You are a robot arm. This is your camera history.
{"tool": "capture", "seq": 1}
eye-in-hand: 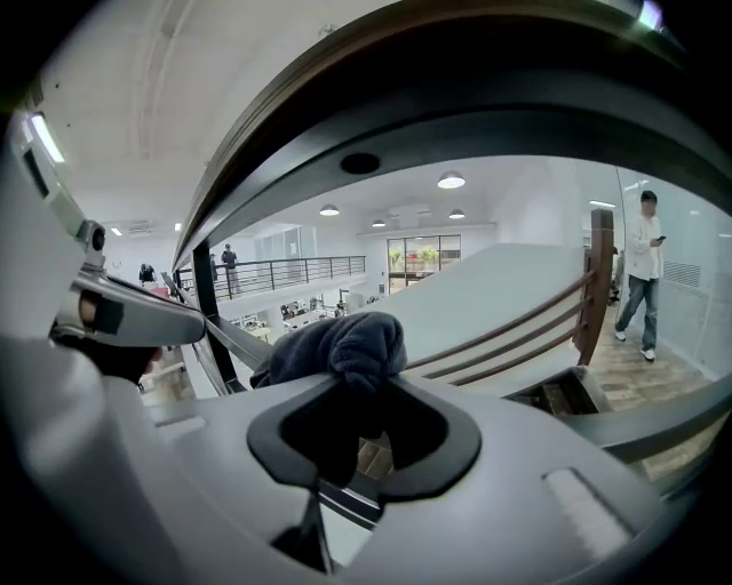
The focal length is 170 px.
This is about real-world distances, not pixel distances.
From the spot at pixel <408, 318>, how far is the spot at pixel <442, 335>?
It's about 0.35 m.
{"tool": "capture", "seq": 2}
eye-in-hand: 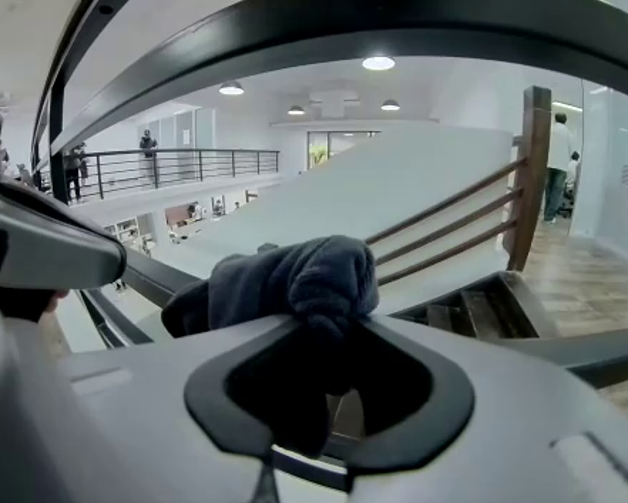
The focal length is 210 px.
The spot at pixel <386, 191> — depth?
Approximately 1.42 m.
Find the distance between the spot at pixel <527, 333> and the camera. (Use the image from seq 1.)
The spot at pixel <527, 333> sits about 1.10 m away.
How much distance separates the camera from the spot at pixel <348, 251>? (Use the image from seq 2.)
The camera is 0.10 m from the spot at pixel <348, 251>.
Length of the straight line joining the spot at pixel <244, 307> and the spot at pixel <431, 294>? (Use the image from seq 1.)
I get 4.25 m.
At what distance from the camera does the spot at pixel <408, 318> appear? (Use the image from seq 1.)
Depth: 1.65 m.
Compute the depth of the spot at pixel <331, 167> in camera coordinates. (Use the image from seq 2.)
Around 1.52 m.
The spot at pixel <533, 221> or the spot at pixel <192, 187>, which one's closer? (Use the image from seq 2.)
Should be the spot at pixel <533, 221>.
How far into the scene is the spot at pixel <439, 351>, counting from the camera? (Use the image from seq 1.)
Depth: 1.52 m.
